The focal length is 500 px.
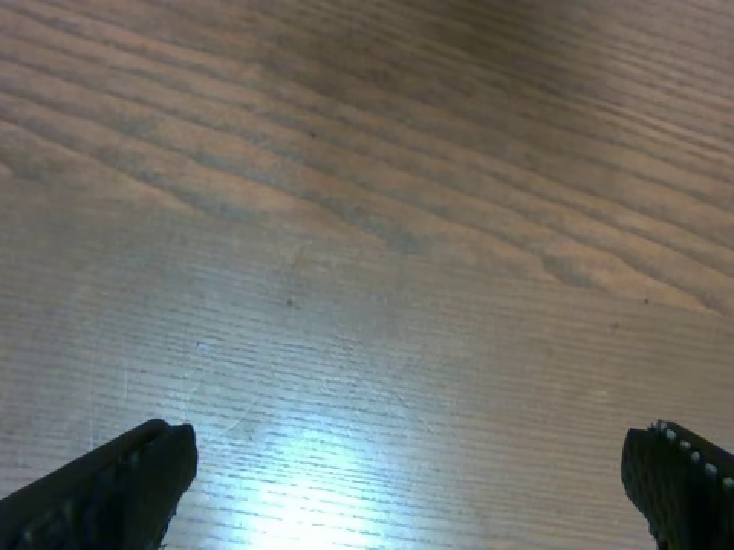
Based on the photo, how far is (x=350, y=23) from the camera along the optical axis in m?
0.226

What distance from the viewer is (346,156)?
0.233 m

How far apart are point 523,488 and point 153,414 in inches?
7.46

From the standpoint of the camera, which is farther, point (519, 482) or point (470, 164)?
point (519, 482)

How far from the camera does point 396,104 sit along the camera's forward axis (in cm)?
23.1

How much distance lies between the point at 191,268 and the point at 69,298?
0.177 feet

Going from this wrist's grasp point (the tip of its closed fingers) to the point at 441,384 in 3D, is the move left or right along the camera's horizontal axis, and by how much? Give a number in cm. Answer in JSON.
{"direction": "right", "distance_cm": 3.0}

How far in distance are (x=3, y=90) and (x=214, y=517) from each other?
8.31 inches

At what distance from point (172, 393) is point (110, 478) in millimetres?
168

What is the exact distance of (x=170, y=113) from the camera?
8.88 inches

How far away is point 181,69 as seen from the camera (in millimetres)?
224

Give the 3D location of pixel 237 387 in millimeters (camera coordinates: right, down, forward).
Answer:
(-60, 53, 241)

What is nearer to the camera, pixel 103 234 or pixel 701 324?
pixel 103 234

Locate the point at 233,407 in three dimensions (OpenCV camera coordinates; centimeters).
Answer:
(-6.3, 6.3, 24.2)

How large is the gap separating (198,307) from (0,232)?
86 millimetres

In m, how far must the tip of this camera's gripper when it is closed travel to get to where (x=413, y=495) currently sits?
0.178

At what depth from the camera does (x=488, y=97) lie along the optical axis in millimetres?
234

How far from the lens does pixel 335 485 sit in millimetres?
250

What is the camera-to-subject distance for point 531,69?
234mm

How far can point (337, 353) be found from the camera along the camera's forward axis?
243 mm

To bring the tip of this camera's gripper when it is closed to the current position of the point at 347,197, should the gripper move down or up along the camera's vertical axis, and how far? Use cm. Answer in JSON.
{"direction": "up", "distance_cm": 7.0}

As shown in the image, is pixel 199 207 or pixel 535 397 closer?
pixel 199 207

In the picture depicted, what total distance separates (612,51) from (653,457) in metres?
0.216

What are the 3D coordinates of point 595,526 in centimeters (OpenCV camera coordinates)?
(12.7, 14.0, 26.3)

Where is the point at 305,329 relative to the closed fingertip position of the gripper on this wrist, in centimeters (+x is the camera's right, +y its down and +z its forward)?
(-3.7, -0.8, 14.5)
